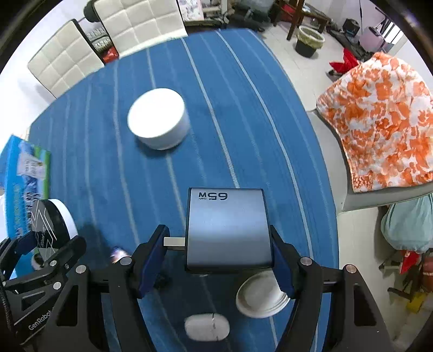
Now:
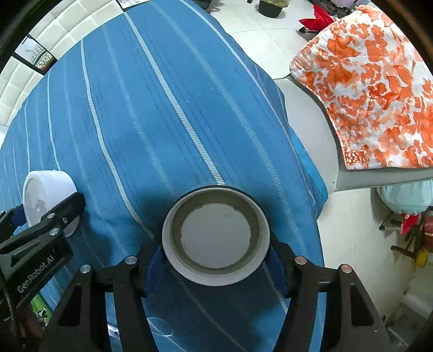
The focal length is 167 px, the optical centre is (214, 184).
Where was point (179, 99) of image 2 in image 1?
[261, 96]
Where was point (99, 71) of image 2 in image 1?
[205, 64]
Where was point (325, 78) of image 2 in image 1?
[343, 114]
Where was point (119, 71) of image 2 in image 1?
[221, 69]
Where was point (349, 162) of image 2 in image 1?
[356, 185]
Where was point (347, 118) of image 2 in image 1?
[357, 148]
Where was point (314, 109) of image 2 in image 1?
[331, 140]
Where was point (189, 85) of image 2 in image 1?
[267, 91]
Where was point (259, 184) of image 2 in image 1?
[300, 149]
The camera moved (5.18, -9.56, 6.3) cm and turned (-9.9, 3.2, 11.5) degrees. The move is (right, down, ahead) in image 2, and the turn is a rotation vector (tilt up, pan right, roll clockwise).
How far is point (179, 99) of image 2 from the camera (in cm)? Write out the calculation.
Match in image 1: (261, 96)
Lens distortion: too large to triangulate
Depth by eye: about 11.4 cm
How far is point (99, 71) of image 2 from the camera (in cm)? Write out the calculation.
Match in image 1: (205, 64)
Lens distortion: too large to triangulate
Depth by eye: about 11.0 cm
